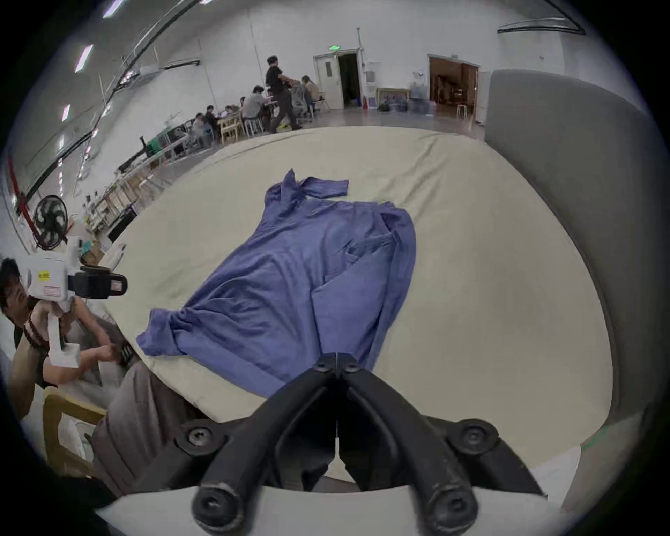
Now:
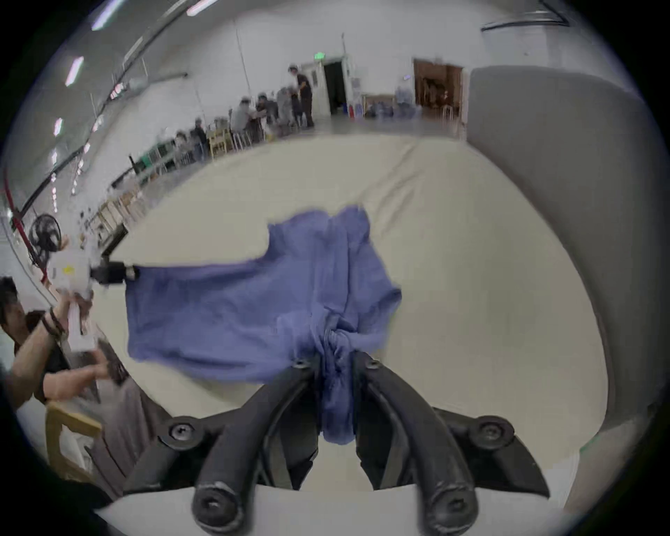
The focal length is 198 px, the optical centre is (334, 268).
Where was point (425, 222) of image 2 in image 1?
[450, 216]
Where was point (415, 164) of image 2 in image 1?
[436, 160]
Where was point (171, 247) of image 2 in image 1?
[186, 229]
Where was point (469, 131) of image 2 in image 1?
[487, 131]
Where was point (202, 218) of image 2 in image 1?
[219, 201]
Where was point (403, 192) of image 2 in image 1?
[427, 186]
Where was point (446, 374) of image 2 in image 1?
[475, 362]
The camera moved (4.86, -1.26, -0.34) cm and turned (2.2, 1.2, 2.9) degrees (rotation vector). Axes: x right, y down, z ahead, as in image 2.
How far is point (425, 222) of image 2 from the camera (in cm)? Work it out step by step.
Match in image 1: (450, 216)
Lens distortion: too large to triangulate
Estimated depth: about 42.0 cm
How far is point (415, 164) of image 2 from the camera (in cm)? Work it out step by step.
Match in image 1: (436, 160)
Lens distortion: too large to triangulate
Estimated depth: about 65.2 cm
